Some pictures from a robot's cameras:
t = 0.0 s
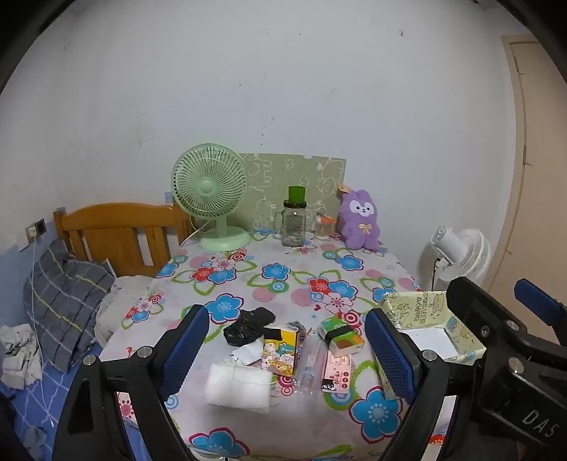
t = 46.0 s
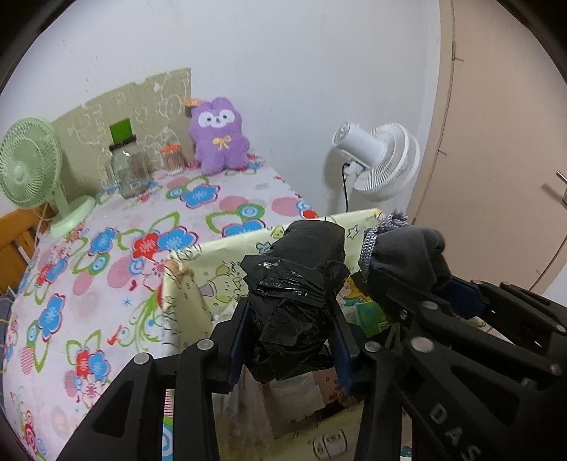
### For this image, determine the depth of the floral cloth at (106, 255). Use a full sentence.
From the viewpoint of this photo, the floral cloth at (106, 255) is 0.275 meters away.

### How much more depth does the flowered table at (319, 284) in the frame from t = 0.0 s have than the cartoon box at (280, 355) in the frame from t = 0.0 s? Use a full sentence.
Compared with the cartoon box at (280, 355) in the frame from t = 0.0 s, the flowered table at (319, 284) in the frame from t = 0.0 s is farther from the lens by 0.232 meters.

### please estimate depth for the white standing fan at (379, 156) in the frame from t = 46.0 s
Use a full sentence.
The white standing fan at (379, 156) in the frame from t = 46.0 s has a depth from the camera of 0.581 meters.

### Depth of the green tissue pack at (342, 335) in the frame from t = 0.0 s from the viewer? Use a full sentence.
From the lens, the green tissue pack at (342, 335) in the frame from t = 0.0 s is about 0.332 meters away.

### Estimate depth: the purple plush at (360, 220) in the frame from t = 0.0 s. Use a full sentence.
The depth at the purple plush at (360, 220) in the frame from t = 0.0 s is 0.682 meters.

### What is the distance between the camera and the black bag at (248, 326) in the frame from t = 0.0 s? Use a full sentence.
From the lens, the black bag at (248, 326) in the frame from t = 0.0 s is about 0.345 meters away.

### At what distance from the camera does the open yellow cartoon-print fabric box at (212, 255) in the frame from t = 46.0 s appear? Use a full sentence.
The estimated depth of the open yellow cartoon-print fabric box at (212, 255) in the frame from t = 46.0 s from the camera is 0.156 meters.

